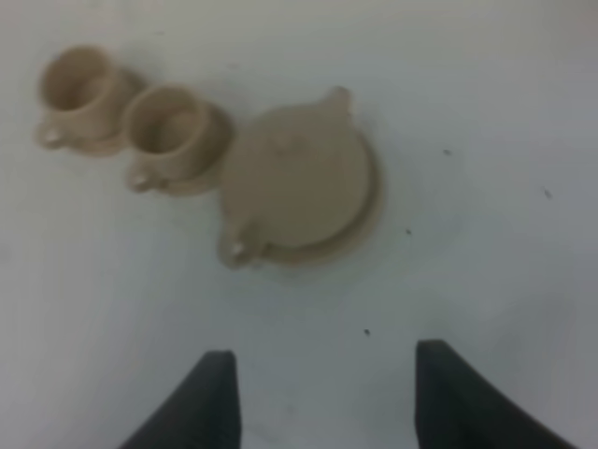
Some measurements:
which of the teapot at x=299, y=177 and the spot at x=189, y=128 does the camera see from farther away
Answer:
Probably the spot at x=189, y=128.
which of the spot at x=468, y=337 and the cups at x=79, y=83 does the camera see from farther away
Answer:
Probably the cups at x=79, y=83.
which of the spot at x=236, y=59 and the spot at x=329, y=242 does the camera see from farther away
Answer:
Probably the spot at x=236, y=59.
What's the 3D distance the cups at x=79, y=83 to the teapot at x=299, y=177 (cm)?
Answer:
It's about 19.2 cm.
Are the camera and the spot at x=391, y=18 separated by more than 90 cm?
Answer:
No.
